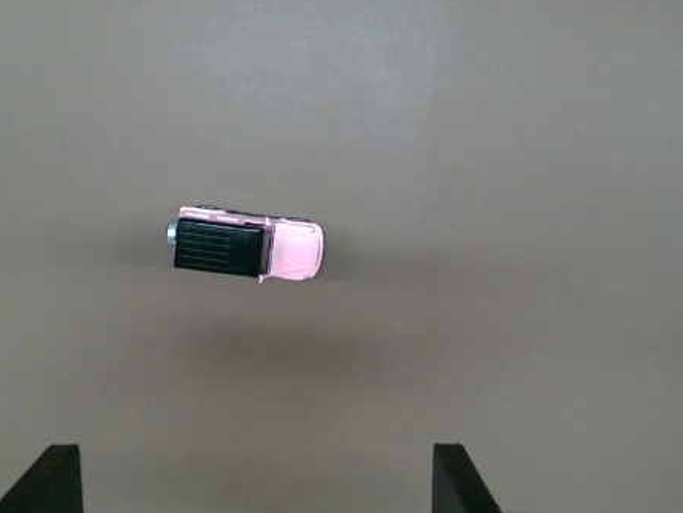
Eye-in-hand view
Q1. What is the true 3D distance from the spot at pixel column 46, row 116 to the jeep at column 249, row 248 (m)?
A1. Estimated: 0.214 m.

Q2. I'd like to know the distance between the spot at pixel column 71, row 473 and the spot at pixel column 356, row 225. (Unit: m)
A2. Somewhere around 0.401 m.

Q3. Compute the norm of the vector from the spot at pixel column 459, row 125 to the spot at pixel column 529, row 510. (Unit: m)
A3. Estimated: 0.371 m.

Q4. In this image, which is closer: the spot at pixel column 529, row 510 or the spot at pixel column 459, row 125?
A4. The spot at pixel column 459, row 125.

Q5. Looking at this photo, would you say the spot at pixel column 71, row 473 is nearer to the camera than the spot at pixel column 46, row 116?
A5. yep

Q6. What distance separates the jeep at column 249, row 248 from the camera (m)?
A6. It's about 0.483 m away.

Q7. If I'm looking through this camera, how far away is the spot at pixel column 440, row 22 (m)?
A7. Around 0.496 m.

